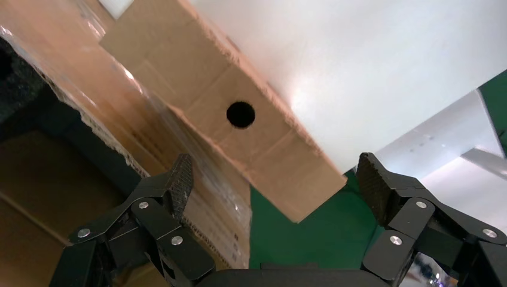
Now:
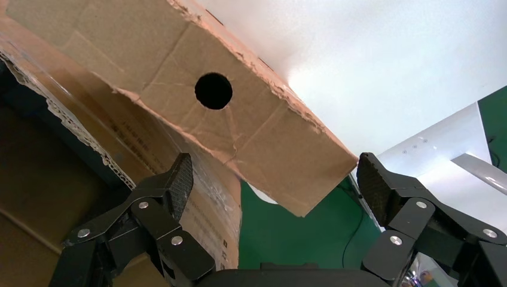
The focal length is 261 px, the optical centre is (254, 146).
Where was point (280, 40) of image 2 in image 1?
[275, 51]
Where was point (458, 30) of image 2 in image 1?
[440, 30]
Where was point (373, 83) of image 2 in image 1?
[365, 84]
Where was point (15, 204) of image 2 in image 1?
[47, 214]
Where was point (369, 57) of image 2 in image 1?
[359, 61]
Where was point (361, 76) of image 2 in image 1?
[353, 78]
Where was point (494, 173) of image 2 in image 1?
[505, 167]
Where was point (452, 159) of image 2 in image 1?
[462, 154]
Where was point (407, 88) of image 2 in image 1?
[399, 87]
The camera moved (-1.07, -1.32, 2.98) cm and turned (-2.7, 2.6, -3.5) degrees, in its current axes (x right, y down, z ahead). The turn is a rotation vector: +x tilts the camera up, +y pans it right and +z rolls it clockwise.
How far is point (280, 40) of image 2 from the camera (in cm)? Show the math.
Match in image 1: (275, 51)
Lens distortion: small
Corrected for the turn = (275, 51) rotated by (2.7, -2.6, 3.5) degrees = (270, 38)
Disparity in x = 270 − 280 = -10 px
Pixels from centre = 270 − 254 = 16 px
Depth = (focal length × move right − pixels from centre × move ahead) / disparity = (261 × (-1.07) − 16 × 2.98) / (-10) = (-279.27 − 47.68) / (-10) = -326.95 / (-10) = 32.7 cm
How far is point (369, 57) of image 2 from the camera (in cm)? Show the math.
Match in image 1: (359, 61)
Lens distortion: small
Corrected for the turn = (359, 61) rotated by (2.7, -2.6, 3.5) degrees = (352, 55)
Disparity in x = 352 − 369 = -17 px
Pixels from centre = 352 − 254 = 98 px
Depth = (focal length × move right − pixels from centre × move ahead) / disparity = (261 × (-1.07) − 98 × 2.98) / (-17) = (-279.27 − 292.04) / (-17) = -571.31 / (-17) = 33.6 cm
